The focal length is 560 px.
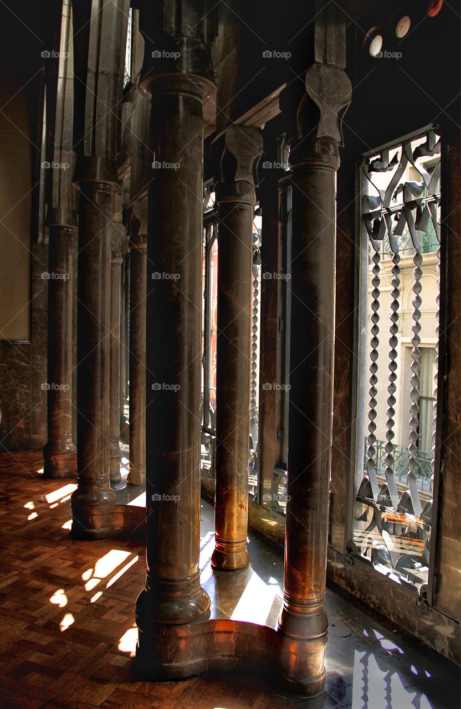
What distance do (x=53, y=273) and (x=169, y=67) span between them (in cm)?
438

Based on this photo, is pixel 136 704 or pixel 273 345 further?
pixel 273 345

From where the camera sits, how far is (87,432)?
4.93 meters

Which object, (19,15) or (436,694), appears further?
(19,15)

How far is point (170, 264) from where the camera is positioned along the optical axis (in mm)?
2795

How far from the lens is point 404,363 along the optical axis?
8938 mm

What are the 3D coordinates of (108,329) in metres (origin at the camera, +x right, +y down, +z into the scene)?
(-1.06, -0.21, 4.89)

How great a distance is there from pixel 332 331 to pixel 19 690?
92.0 inches

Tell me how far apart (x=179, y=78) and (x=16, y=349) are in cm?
738

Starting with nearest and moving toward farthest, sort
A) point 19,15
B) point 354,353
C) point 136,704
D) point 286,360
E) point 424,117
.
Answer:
point 136,704 < point 424,117 < point 354,353 < point 286,360 < point 19,15

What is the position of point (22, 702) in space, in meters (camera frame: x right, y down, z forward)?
(-0.98, 1.65, 2.66)

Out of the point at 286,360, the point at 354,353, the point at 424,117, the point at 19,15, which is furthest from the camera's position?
the point at 19,15

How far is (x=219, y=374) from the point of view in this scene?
12.4 ft

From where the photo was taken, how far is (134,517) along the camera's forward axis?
16.3 ft

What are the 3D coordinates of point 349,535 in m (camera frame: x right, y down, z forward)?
(0.79, 1.19, 3.71)

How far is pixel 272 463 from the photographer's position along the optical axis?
4.76 meters

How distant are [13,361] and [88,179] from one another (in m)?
5.25

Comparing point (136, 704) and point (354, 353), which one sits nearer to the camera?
point (136, 704)

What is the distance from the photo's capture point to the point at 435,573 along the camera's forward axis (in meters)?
2.96

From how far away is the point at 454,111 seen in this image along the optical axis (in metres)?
2.91

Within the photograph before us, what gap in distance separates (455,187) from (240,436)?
6.50 ft

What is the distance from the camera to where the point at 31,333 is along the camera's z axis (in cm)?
938

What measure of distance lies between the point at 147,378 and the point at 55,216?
14.6 feet
